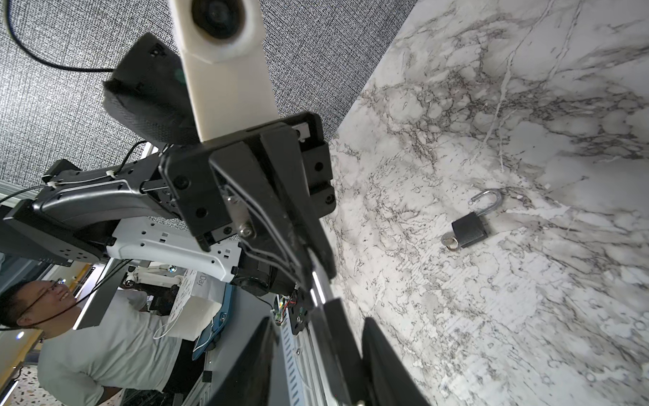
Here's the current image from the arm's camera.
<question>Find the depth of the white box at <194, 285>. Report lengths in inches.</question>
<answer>31.8 inches</answer>
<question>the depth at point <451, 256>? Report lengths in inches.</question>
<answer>11.5 inches</answer>
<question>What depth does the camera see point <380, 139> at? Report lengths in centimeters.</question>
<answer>49.0 centimeters</answer>
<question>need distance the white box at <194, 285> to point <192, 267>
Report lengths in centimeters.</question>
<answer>46.3 centimeters</answer>
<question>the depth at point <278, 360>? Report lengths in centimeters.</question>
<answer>48.5 centimeters</answer>
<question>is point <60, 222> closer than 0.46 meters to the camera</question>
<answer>yes</answer>
